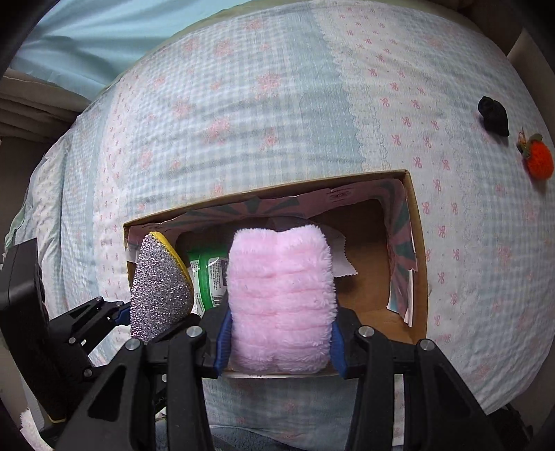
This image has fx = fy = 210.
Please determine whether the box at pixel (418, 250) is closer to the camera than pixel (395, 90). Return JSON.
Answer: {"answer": true}
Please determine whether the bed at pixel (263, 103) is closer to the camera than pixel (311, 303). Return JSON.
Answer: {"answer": false}
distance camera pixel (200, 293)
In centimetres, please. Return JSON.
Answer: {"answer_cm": 25.5}
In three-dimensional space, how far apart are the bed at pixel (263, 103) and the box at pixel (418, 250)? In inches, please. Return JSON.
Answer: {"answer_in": 10.8}
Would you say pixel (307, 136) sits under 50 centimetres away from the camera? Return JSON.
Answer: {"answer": true}
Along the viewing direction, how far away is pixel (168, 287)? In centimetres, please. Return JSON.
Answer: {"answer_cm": 13.4}
